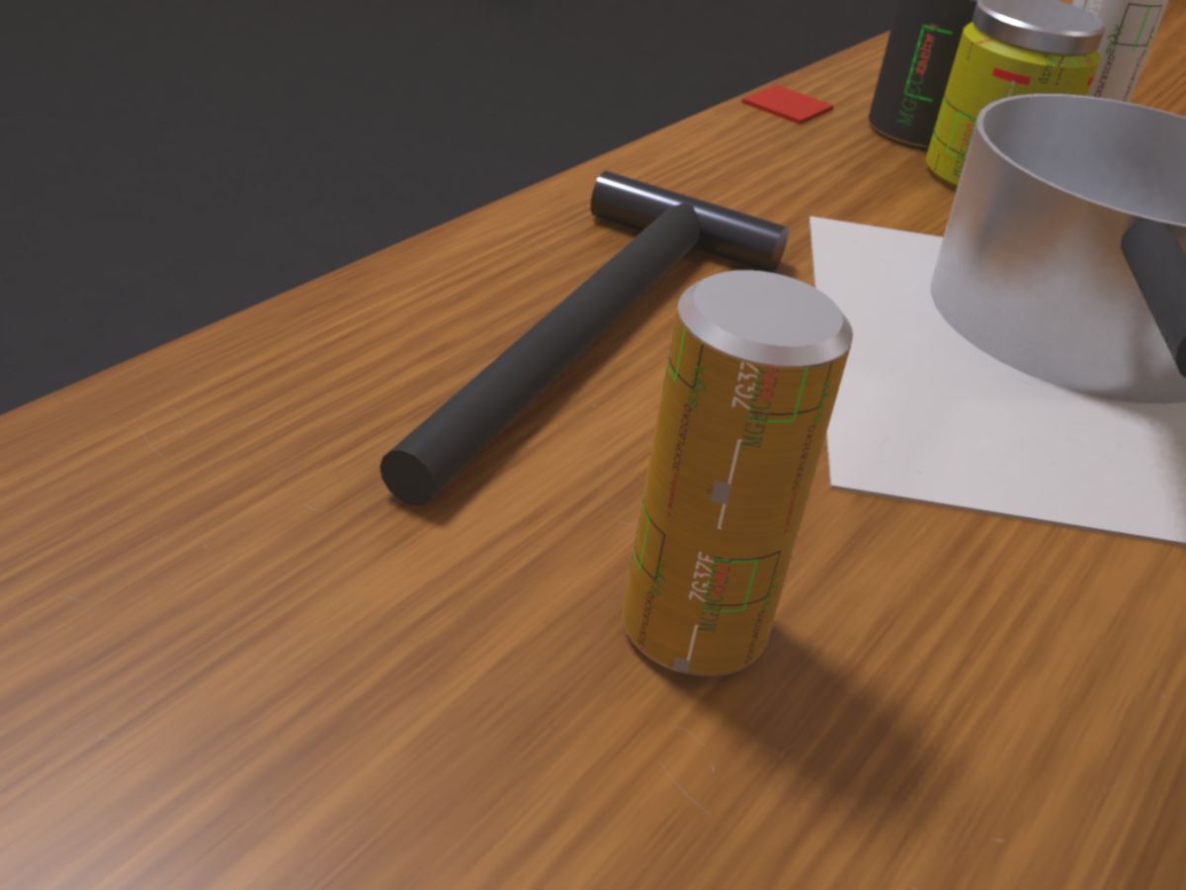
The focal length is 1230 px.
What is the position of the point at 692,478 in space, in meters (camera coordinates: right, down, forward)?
(0.030, 0.010, 0.378)

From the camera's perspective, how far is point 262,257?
7.252 ft

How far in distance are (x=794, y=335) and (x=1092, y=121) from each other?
435 mm

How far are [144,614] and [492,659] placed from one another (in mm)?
119

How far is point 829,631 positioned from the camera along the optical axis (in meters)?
0.45

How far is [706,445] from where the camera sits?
36.9 cm

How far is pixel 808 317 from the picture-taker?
36.4 centimetres

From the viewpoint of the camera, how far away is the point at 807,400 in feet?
1.18

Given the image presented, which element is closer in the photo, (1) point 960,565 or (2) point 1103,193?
(1) point 960,565

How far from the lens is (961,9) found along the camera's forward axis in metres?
0.80

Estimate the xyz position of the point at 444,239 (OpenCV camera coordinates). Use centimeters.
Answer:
(-8.1, -11.1, 66.8)

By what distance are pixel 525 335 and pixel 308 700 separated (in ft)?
0.69

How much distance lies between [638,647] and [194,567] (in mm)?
161

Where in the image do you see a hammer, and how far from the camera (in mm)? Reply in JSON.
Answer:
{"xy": [575, 324], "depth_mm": 565}

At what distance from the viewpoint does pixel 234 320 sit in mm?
576

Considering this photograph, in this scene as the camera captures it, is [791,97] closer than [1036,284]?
No

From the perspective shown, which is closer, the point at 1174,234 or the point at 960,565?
the point at 960,565

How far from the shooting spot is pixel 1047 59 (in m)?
0.75
